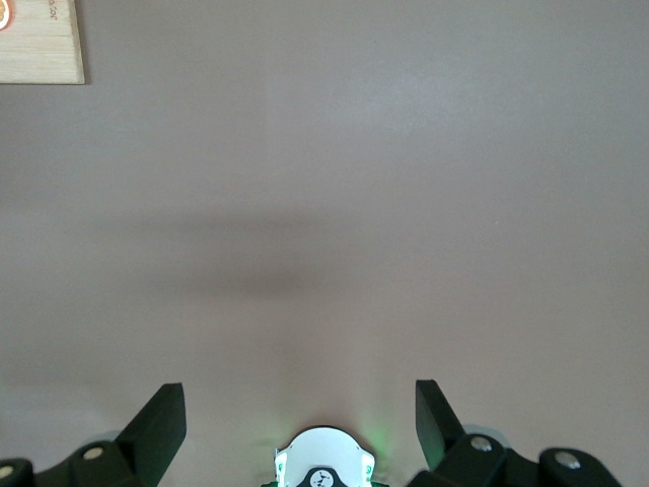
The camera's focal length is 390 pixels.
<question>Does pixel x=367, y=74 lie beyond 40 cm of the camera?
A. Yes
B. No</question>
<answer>A</answer>
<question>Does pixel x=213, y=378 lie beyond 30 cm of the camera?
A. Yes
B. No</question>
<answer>A</answer>
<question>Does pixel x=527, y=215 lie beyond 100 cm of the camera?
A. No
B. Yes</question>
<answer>A</answer>
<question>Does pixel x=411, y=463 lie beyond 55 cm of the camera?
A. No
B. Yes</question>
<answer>B</answer>
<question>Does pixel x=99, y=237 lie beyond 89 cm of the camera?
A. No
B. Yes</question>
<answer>A</answer>
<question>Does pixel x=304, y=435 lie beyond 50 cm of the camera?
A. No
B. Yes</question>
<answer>B</answer>
